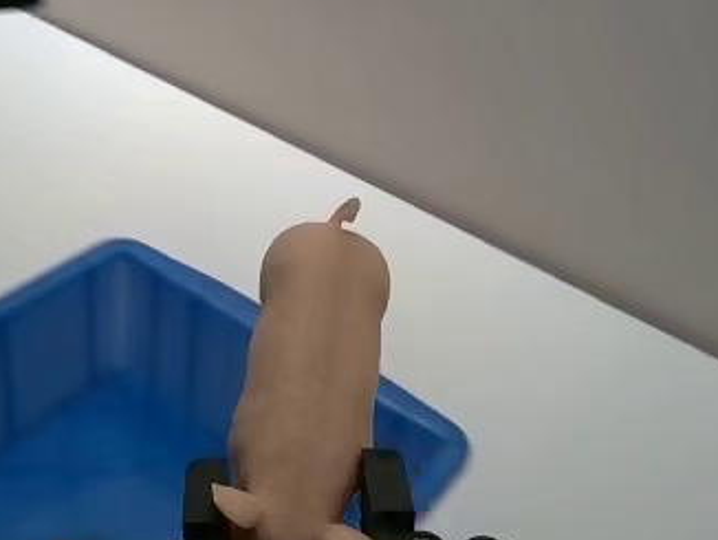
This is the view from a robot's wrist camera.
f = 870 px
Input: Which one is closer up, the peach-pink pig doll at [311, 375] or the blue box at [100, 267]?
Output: peach-pink pig doll
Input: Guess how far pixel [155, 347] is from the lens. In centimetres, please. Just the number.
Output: 37.9
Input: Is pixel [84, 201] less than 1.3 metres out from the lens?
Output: yes
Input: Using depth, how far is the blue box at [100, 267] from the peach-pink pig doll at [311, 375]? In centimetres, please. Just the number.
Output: 21.0
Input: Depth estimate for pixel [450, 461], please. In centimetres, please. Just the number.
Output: 30.6
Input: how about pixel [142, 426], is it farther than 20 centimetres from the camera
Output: yes
